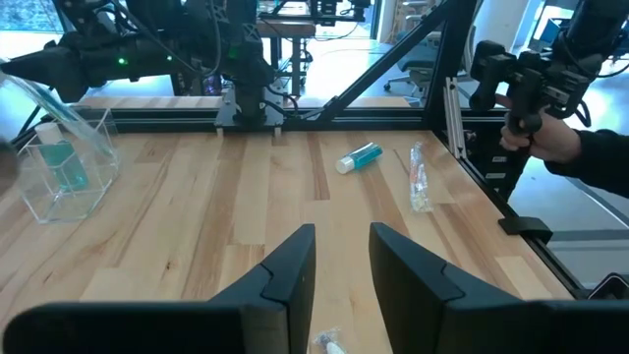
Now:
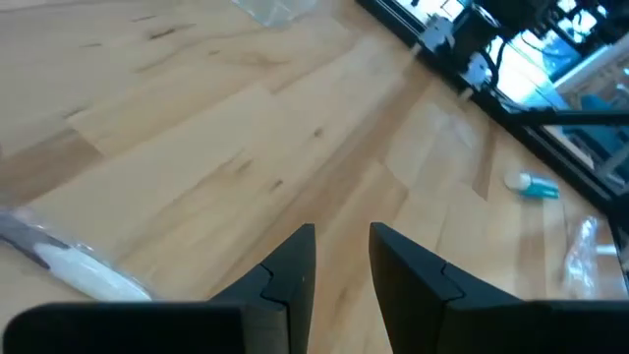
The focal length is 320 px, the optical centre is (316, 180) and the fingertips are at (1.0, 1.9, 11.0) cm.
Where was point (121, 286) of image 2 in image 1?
out of view
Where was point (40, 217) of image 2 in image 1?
out of view
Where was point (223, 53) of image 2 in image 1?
[56, 271]
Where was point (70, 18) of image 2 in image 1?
out of view
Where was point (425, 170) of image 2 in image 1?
[270, 217]
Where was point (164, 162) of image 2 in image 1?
out of view
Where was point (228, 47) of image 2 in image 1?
[58, 263]
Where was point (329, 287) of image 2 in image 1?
out of view
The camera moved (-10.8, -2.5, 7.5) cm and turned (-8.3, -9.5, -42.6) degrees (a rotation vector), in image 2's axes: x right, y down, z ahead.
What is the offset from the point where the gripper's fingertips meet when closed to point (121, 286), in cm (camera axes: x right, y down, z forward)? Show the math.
Same point in image 1: out of view, so can't triangulate
Depth ≈ 15.5 cm
Right of the camera ≈ -9.6 cm
Down from the camera ≈ 5.2 cm
From the fingertips = (right, down, depth) - fingertips = (-9.6, 5.2, 15.5) - (1.0, 1.9, 11.0) = (-10.6, 3.3, 4.5) cm
Would the fingertips close on that exact spot? no
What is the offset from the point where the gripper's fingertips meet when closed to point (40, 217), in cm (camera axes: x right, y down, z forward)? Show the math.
Same point in image 1: out of view, so can't triangulate
Depth ≈ 15.8 cm
Right of the camera ≈ -13.8 cm
Down from the camera ≈ 1.9 cm
From the fingertips = (right, down, depth) - fingertips = (-13.8, 1.9, 15.8) - (1.0, 1.9, 11.0) = (-14.8, 0.0, 4.8) cm
Would the fingertips close on that exact spot? no
